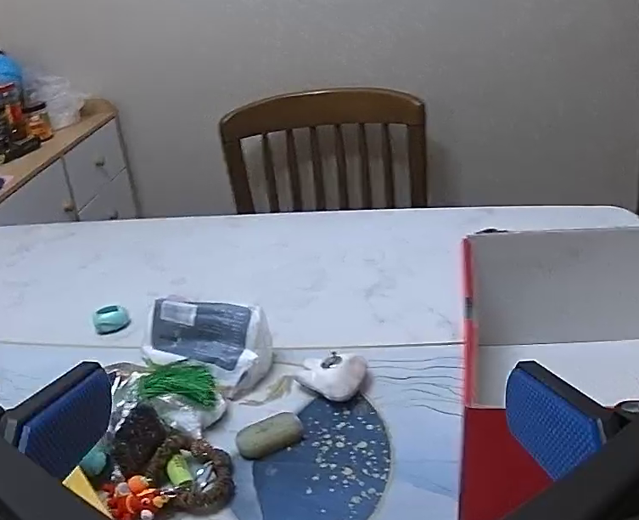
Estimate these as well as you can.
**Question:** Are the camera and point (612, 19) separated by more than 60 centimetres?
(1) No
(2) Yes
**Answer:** 2

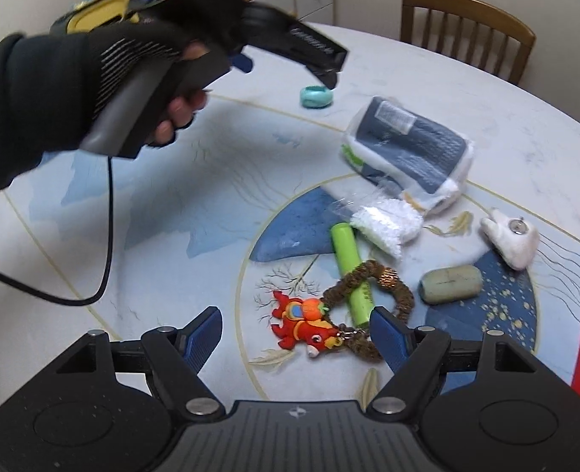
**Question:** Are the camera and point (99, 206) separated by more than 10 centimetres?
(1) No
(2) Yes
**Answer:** 2

